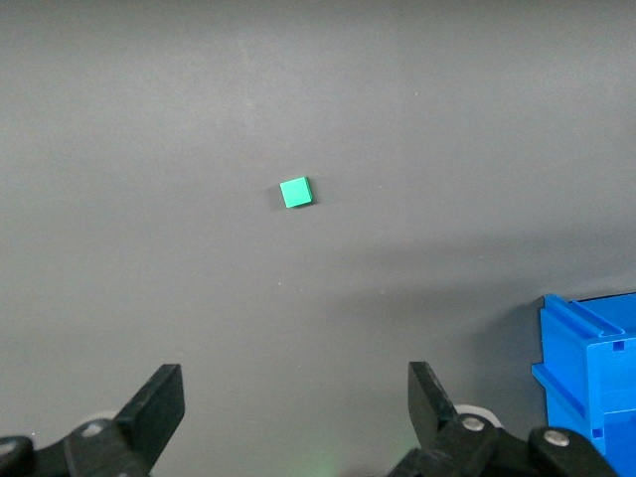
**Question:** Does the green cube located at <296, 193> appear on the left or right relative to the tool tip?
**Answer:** Left.

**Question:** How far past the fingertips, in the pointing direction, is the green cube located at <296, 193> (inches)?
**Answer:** About 15.0 in.

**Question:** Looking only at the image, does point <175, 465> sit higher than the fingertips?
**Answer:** No.

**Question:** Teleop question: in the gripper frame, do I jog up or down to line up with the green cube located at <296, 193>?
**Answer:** Up.

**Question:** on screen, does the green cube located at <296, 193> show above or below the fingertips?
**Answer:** Above.

